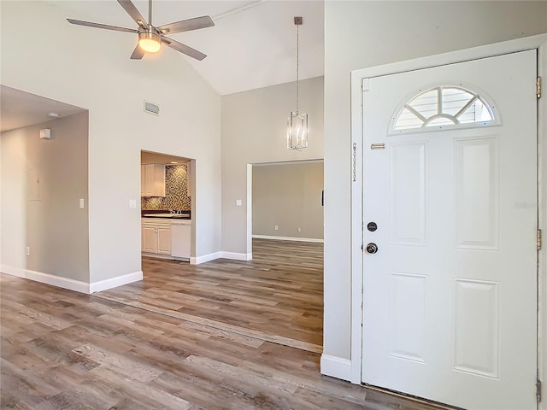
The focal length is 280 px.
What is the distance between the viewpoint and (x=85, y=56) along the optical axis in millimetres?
3754

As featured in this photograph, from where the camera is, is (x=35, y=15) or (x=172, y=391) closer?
(x=172, y=391)

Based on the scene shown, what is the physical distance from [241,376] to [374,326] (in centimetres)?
100

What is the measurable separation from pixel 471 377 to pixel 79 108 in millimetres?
4806

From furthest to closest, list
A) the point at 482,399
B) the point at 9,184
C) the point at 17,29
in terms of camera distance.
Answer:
the point at 9,184 > the point at 17,29 > the point at 482,399

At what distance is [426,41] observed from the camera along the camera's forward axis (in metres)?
1.77

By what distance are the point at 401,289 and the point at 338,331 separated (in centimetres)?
53

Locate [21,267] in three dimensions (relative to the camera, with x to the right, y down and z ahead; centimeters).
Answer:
(-415, 104, 469)

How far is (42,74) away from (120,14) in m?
1.43

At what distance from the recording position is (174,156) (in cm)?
521

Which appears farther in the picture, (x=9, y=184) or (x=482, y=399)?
(x=9, y=184)

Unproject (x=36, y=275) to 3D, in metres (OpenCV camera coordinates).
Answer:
(-3.72, 1.11, 4.46)

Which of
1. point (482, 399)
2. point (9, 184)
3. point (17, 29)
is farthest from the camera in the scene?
point (9, 184)

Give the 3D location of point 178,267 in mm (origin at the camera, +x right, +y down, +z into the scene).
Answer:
(-1811, 1194, 5406)

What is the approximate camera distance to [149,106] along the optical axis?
461cm

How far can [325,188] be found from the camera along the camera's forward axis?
6.74 feet

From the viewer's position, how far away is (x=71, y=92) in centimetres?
359

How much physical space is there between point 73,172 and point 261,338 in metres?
3.45

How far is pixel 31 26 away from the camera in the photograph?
321cm

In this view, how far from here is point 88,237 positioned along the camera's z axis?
3836mm

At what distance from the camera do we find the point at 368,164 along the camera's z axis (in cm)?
191

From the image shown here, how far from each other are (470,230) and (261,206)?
26.6ft

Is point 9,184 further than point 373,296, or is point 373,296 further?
point 9,184
